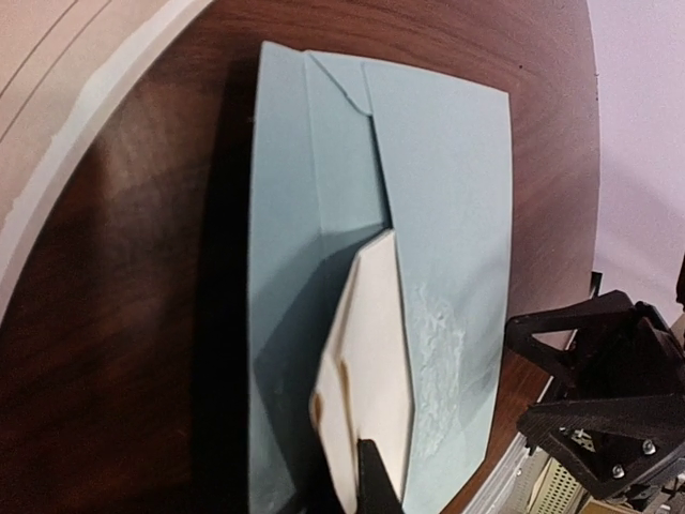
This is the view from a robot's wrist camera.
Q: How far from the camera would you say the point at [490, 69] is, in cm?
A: About 13 cm.
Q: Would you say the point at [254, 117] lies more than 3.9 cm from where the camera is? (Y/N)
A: Y.
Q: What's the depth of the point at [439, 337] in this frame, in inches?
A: About 5 in.
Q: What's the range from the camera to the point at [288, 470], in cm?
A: About 8 cm.
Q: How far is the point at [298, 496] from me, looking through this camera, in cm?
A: About 8 cm.
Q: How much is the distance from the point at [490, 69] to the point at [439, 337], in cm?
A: About 11 cm.
